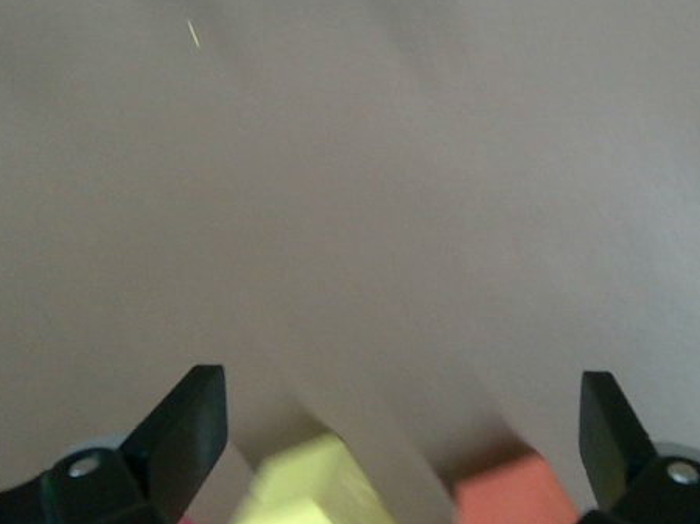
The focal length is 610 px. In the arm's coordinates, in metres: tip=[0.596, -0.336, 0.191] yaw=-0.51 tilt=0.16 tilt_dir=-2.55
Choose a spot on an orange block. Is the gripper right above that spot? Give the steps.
Orange block: at (511, 503)
Spot straight below the gripper: (448, 204)
Gap right in the image: about 0.037 m
Gap up in the image: about -0.180 m
Image right, in the arm's axes = (cos(yaw), sin(yaw)) = (cos(-0.51), sin(-0.51)) = (0.873, -0.488)
Image up, in the arm's axes = (-sin(yaw), cos(yaw)) = (0.488, 0.873)
Move = gap right * image right + gap up * image up = 0.037 * (0.873, -0.488) + (-0.180) * (0.488, 0.873) = (-0.056, -0.175) m
New position = tip + move = (0.596, -0.336) + (-0.056, -0.175) = (0.540, -0.511) m
Length of the move = sqrt((-0.056)^2 + (-0.175)^2) = 0.184 m
Lined up (within 0.02 m)? 0.184 >= 0.02, so no
